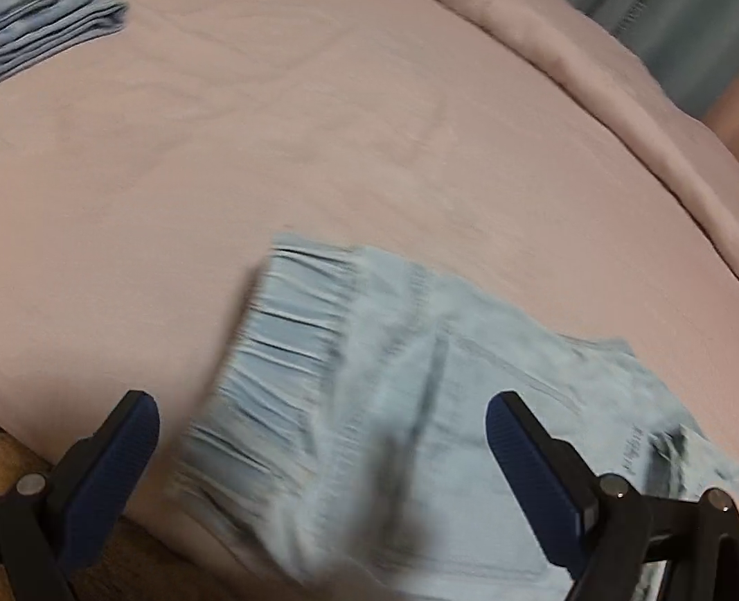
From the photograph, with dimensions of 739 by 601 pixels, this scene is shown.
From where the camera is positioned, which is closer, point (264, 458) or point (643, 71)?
point (264, 458)

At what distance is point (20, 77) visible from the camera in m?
0.17

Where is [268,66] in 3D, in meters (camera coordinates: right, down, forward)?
(-0.069, -0.167, 0.266)

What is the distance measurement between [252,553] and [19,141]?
0.732 ft

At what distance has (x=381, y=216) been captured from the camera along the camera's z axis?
0.23m

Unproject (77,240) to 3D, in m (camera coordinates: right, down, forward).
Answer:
(-0.124, -0.025, 0.151)

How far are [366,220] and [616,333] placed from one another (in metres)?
0.21

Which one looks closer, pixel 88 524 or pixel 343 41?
pixel 88 524

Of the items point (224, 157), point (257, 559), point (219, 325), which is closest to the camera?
point (257, 559)

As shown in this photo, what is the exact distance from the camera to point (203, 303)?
16.5 centimetres

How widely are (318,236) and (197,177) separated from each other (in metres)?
0.07

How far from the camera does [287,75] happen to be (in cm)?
26.9

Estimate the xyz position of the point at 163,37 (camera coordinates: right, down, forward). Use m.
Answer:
(-0.144, -0.191, 0.240)

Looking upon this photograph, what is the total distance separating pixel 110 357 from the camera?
13.8 centimetres

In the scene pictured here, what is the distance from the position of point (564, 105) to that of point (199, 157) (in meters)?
0.51

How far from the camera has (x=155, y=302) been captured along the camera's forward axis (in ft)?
0.51

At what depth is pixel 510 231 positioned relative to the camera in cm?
28.1

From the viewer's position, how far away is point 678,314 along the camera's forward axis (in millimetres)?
363

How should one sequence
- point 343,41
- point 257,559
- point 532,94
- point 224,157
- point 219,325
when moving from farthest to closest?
point 532,94
point 343,41
point 224,157
point 219,325
point 257,559

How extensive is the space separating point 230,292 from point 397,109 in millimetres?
206

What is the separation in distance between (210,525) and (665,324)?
0.40 metres

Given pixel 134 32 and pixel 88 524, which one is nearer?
pixel 88 524

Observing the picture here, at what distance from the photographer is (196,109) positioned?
0.22m
